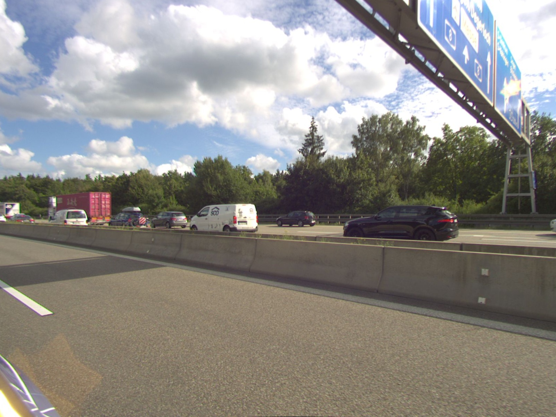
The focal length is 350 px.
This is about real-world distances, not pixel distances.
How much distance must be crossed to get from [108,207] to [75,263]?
35700 millimetres

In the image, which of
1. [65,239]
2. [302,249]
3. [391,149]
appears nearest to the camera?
[302,249]

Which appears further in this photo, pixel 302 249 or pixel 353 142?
pixel 353 142

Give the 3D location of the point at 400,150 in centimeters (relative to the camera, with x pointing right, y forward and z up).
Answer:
(1699, 4734, 788)

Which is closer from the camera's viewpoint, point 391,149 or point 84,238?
point 84,238

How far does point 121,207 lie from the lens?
8066 cm

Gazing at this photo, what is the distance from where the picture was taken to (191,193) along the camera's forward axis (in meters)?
58.6

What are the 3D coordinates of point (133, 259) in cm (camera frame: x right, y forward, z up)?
(-469, 1158, -162)

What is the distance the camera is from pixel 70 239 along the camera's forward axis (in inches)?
709

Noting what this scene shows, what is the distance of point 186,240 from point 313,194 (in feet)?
103

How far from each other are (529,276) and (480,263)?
2.10ft

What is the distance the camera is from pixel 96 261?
1139 centimetres

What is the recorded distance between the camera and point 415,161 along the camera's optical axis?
150 feet

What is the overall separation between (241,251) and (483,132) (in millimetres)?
51758

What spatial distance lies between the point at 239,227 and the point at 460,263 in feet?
46.9

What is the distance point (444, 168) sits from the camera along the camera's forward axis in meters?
47.8

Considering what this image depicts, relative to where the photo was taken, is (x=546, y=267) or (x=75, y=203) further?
(x=75, y=203)

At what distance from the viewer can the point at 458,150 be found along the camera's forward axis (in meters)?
50.3

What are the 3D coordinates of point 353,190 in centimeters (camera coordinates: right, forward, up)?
(888, 4010, 201)

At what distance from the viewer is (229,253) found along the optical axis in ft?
30.8

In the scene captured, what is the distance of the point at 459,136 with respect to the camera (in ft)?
155

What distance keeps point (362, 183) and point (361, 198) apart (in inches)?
93.6

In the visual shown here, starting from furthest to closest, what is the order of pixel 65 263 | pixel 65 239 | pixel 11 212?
pixel 11 212 > pixel 65 239 > pixel 65 263
